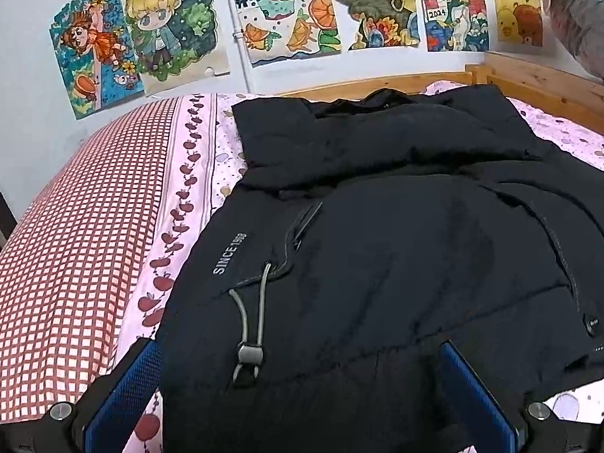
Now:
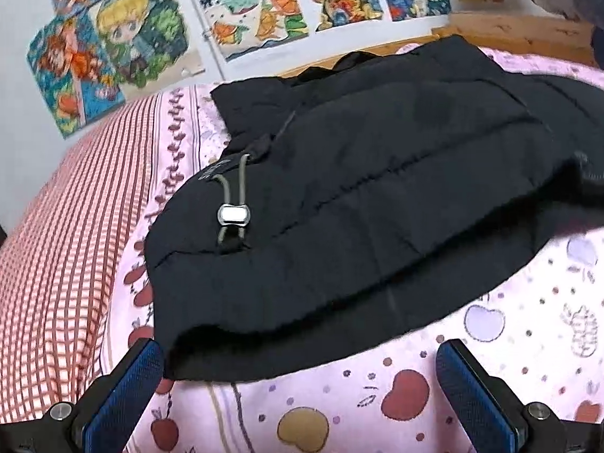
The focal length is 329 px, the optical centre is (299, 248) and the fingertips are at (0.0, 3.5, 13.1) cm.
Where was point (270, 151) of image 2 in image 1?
[292, 267]
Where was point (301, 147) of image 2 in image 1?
[325, 279]
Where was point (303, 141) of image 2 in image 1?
[327, 266]
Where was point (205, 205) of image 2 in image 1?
[222, 328]
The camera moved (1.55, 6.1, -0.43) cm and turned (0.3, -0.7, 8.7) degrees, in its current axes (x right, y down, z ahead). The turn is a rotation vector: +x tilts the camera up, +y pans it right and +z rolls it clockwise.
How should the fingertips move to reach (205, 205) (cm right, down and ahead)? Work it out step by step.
Same point in image 1: (222, 328)
Lens distortion: small
Corrected for the turn = (222, 328) rotated by (-0.3, 0.7, -8.7) degrees = (239, 340)
Shift in y = 340 - 205 = 135 px
Pixels from centre = 340 - 248 = 92 px
Depth = (focal length × move down - pixels from centre × move ahead) / shift = (329 × 6.1 - 92 × (-0.43)) / 135 = (2006.9 - (-39.56)) / 135 = 2046.46 / 135 = 15.2 cm
Right of the camera ≈ -4.5 cm
Down from the camera ≈ -2.0 cm
Offset = (right, down, depth) - fingertips = (-4.5, -2.0, 15.2) - (0.0, 3.5, 13.1) = (-4.5, -5.5, 2.1) cm
Between the fingers? no
